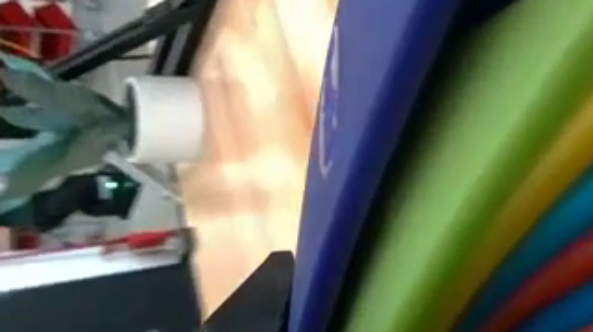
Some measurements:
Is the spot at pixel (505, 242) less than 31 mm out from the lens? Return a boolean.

false

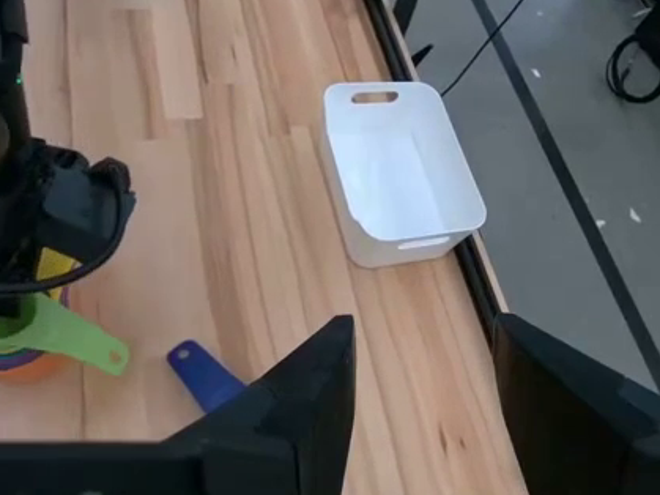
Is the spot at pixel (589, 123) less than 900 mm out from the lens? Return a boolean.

false

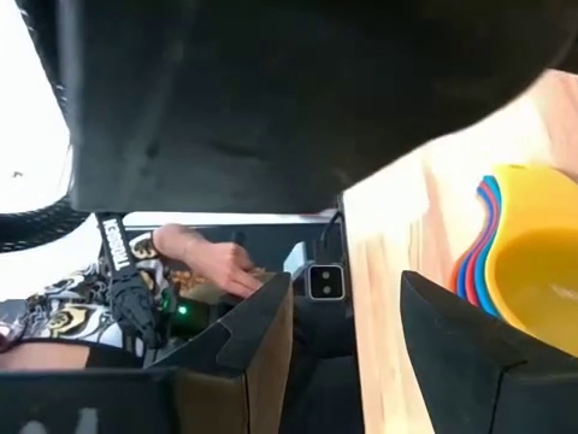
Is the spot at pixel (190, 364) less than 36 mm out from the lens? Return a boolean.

false

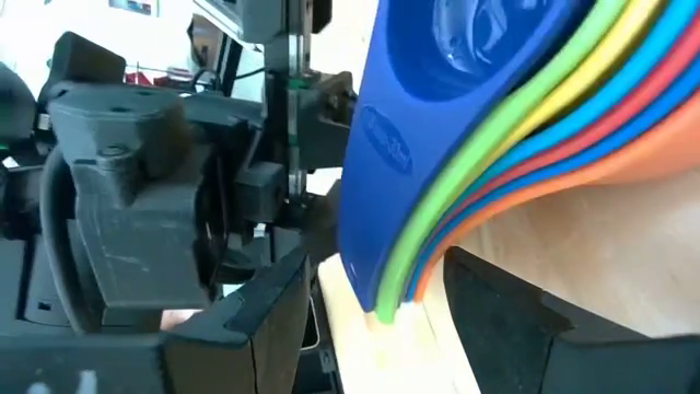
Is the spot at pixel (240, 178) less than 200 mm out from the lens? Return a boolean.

true

